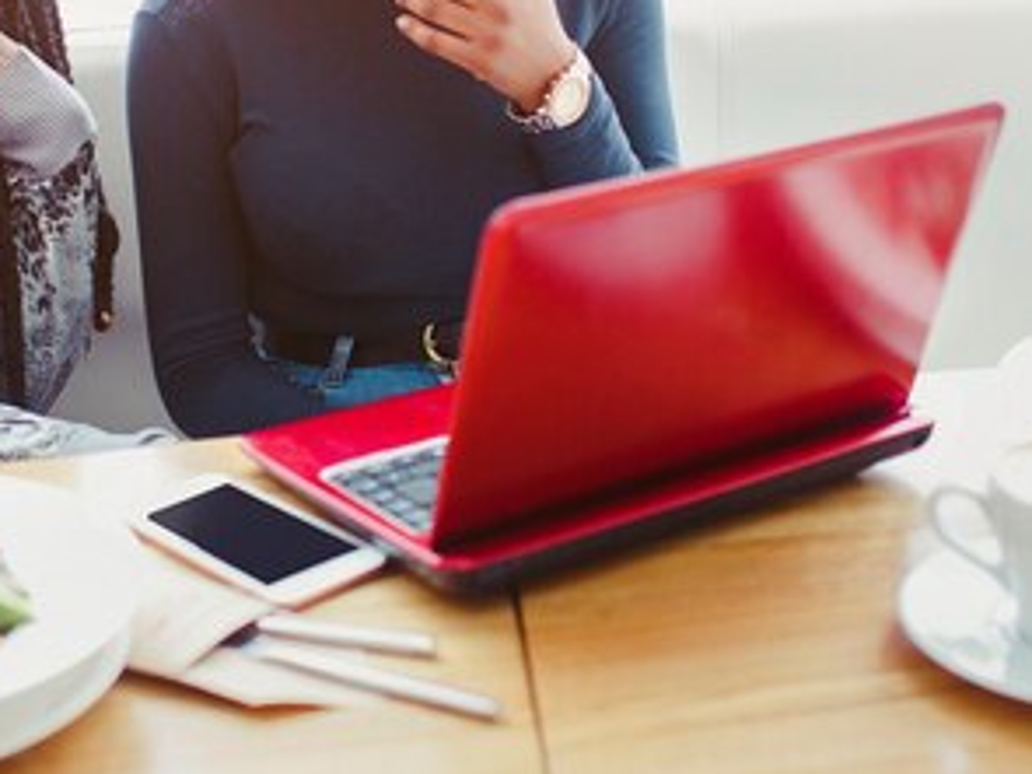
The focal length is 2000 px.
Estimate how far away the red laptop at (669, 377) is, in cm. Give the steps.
Edge pixels: (245, 444), (971, 219)
Physical size across the view: about 37.9 cm
Size in pixels = sqrt((971 - 245)^2 + (444 - 219)^2) = 760 px
Depth = focal length * physical size / size in pixels = 2000 * 37.9 / 760 = 99.7 cm
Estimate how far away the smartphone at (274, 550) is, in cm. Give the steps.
Edge pixels: (165, 488), (356, 585)
Physical size across the view: about 11.2 cm
Size in pixels = sqrt((356 - 165)^2 + (585 - 488)^2) = 214 px
Depth = focal length * physical size / size in pixels = 2000 * 11.2 / 214 = 104.7 cm
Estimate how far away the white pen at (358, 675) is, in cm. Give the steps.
Edge pixels: (250, 642), (501, 716)
Physical size across the view: about 12.0 cm
Size in pixels = sqrt((501 - 250)^2 + (716 - 642)^2) = 262 px
Depth = focal length * physical size / size in pixels = 2000 * 12.0 / 262 = 91.6 cm
